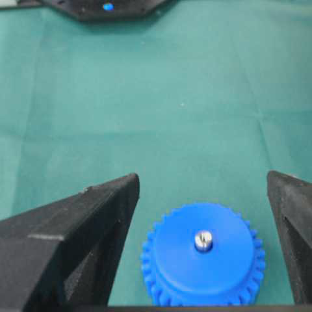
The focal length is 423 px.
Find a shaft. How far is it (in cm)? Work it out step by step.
Position in the image: (203, 241)
Edges: (203, 231), (203, 251)
Span in pixels = 251 − 231 = 20 px
Real span ≈ 1.4 cm
Depth = focal length × real span / span in pixels = 423 × 1.4 / 20 = 29.6 cm
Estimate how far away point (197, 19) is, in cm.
53.9
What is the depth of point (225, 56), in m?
0.493
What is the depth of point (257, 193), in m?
0.374
